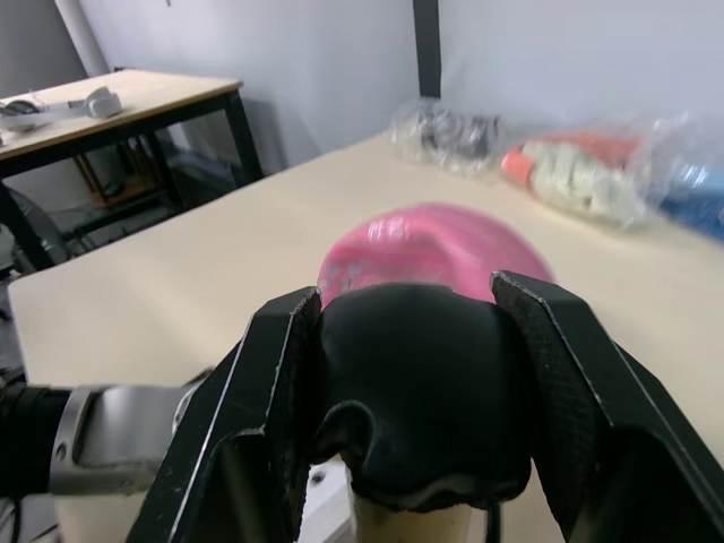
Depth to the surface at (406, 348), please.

Approx. 70 millimeters.

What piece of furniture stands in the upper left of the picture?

A table with black legs

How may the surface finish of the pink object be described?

It is smooth and glossy, with bright reflections visible on it.

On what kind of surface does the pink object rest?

A pale, light-coloured tabletop

